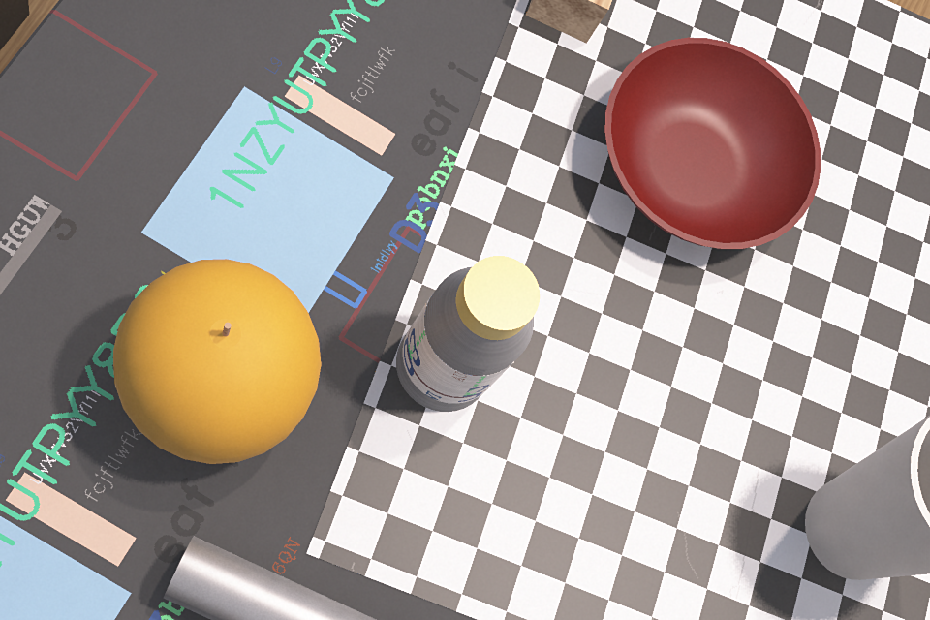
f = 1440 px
Query: Tell me the distance from the viewpoint to the bottle at pixel (468, 333). (Unit: centimeters) Format: JSON
Result: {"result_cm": 55}
Query: distance from camera to the point at (766, 85) (centimeters)? Format: JSON
Result: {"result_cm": 70}
Query: Who's farther from the camera here, the point at (792, 606) or the point at (193, 450)? Format: JSON
Result: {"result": "point at (792, 606)"}
Query: So how far away from us is the bowl at pixel (712, 143) in this picture (centimeters)? Format: JSON
Result: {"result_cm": 70}
Query: Give me the range from the camera to the point at (684, 238). (Unit: centimeters) Format: JSON
Result: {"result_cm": 65}
Query: Given 200 centimetres, is the point at (760, 237) nearer the camera than that? Format: JSON
Result: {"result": true}
Query: How distant is the bowl at pixel (712, 143) from the point at (193, 450) (centimeters)? Format: JSON
Result: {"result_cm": 30}
Query: So how far away from us is the point at (133, 447) in this picture (centimeters)? Format: JSON
Result: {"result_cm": 60}
